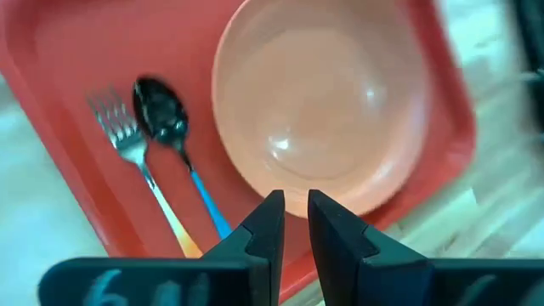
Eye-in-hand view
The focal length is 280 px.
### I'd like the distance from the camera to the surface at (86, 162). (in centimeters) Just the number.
22.5

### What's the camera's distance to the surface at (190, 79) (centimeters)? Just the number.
26.0

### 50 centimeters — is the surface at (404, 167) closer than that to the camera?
yep

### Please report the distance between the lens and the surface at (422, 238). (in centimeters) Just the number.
37.0

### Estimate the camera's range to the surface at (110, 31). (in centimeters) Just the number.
23.6

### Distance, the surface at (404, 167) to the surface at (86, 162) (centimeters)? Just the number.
31.7

